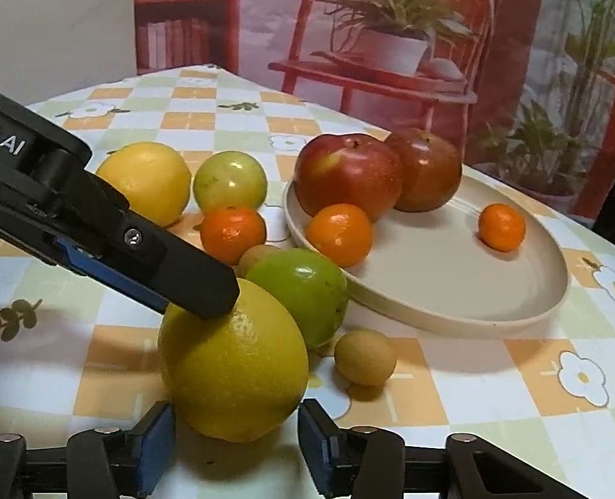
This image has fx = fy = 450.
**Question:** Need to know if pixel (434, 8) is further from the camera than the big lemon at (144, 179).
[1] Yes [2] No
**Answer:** 1

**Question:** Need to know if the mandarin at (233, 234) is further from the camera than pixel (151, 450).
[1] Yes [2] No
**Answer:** 1

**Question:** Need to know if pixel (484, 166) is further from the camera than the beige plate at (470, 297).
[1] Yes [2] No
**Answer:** 1

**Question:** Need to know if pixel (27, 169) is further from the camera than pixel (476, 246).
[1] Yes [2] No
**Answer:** 2

